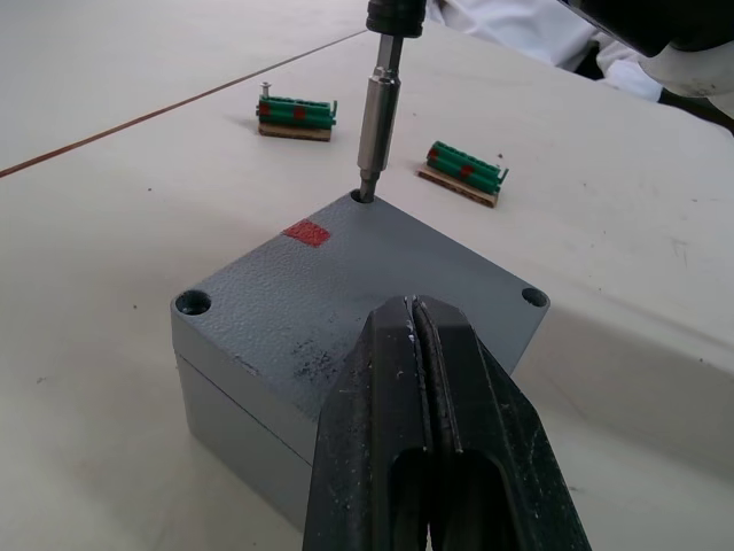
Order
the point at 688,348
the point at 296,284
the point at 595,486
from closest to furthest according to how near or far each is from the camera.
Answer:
the point at 296,284, the point at 595,486, the point at 688,348

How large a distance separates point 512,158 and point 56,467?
309mm

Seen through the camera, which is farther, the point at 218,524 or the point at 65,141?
the point at 65,141

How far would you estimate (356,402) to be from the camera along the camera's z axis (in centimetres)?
6.9

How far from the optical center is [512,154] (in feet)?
1.087

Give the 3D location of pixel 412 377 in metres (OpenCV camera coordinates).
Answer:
(0.007, 0.016, 0.070)

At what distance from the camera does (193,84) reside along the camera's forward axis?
30.1 centimetres

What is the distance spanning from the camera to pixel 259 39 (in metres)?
0.385

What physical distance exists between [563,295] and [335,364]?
0.540 feet

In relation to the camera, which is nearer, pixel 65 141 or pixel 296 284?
pixel 296 284

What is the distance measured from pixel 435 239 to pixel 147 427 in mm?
105

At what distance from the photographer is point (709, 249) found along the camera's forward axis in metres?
0.293

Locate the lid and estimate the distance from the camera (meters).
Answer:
[357,287], 0.120 meters

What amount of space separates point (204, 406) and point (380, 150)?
3.48 inches

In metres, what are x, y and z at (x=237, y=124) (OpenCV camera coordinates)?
(-0.079, -0.091, 0.277)

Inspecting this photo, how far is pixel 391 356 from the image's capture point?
0.076m

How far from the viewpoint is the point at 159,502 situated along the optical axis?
0.123 m

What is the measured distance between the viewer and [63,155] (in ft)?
0.725
